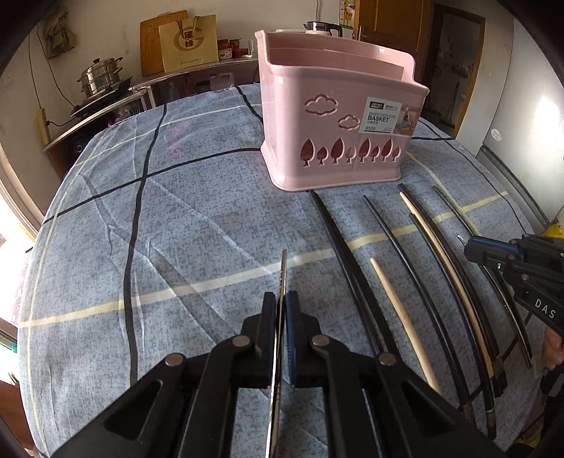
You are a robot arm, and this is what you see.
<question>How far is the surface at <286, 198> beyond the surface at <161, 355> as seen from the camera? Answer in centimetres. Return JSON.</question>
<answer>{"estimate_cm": 7.6}</answer>
